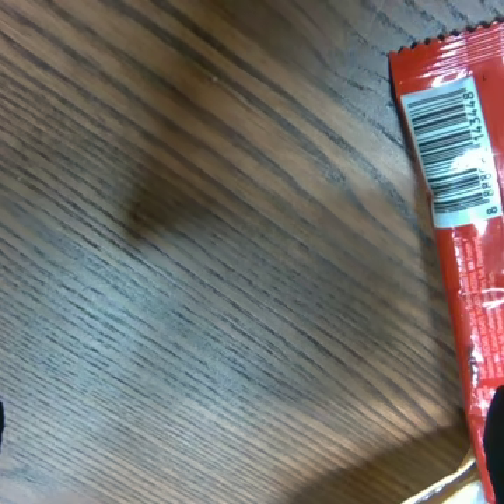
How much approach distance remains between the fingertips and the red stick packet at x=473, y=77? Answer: Around 3.9 centimeters.
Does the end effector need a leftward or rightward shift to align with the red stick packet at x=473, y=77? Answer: Right.
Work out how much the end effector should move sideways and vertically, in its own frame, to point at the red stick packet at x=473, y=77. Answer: 5.4 centimeters to the right, 6.3 centimeters up.
